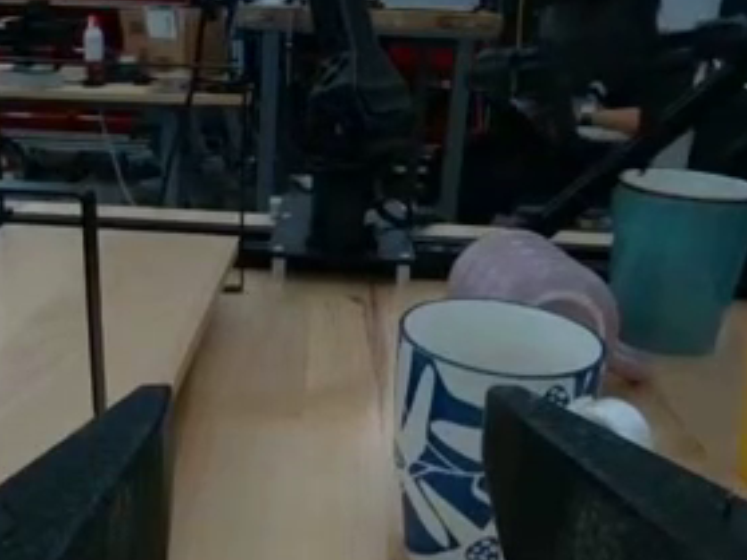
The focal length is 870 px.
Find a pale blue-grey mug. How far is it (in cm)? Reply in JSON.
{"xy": [684, 210], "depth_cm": 58.8}
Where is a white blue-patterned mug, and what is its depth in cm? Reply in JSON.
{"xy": [477, 344], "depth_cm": 36.0}
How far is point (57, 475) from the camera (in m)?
0.078
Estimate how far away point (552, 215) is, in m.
0.729
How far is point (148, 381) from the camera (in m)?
0.448
